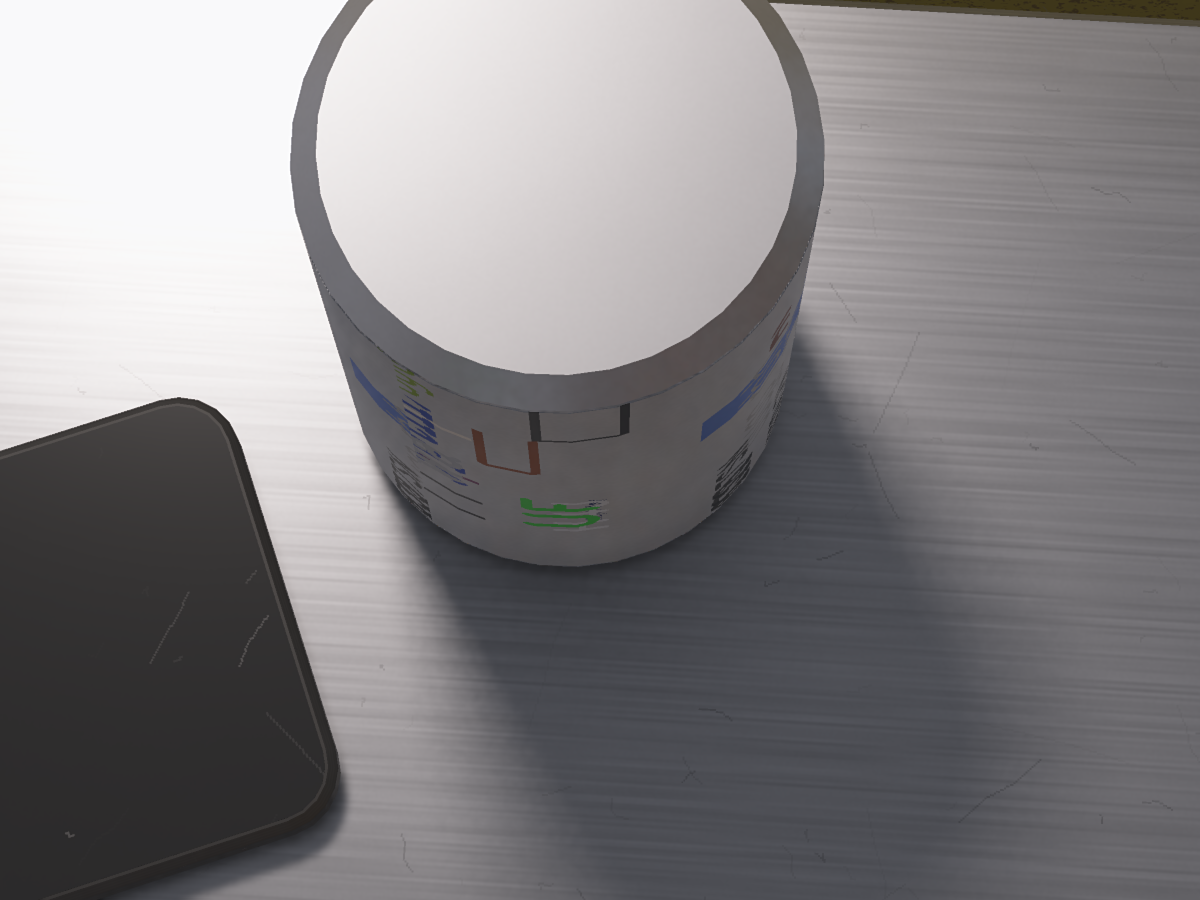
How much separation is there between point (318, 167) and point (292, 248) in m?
0.113

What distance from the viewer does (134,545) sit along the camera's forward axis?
1.749 feet

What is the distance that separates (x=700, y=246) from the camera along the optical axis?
17.27 inches

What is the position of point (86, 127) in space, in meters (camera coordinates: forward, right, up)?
(0.559, -0.089, 0.056)

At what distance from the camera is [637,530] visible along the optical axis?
20.38 inches

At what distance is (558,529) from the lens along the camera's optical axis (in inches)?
20.02

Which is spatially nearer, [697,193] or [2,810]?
[697,193]

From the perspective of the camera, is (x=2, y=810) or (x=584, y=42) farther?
(x=2, y=810)

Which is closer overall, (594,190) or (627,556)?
(594,190)

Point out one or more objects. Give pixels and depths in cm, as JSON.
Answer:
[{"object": "can", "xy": [561, 255], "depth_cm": 43.8}]

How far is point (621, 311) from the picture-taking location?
436 mm

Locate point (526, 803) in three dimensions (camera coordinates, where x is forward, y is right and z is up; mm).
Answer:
(531, -12, -58)

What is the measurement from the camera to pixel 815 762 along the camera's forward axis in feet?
1.746

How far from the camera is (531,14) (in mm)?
447

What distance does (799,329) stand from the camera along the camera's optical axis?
21.66 inches

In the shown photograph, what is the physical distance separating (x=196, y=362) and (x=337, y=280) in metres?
0.114

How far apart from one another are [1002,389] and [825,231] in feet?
0.134

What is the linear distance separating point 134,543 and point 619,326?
0.130 m
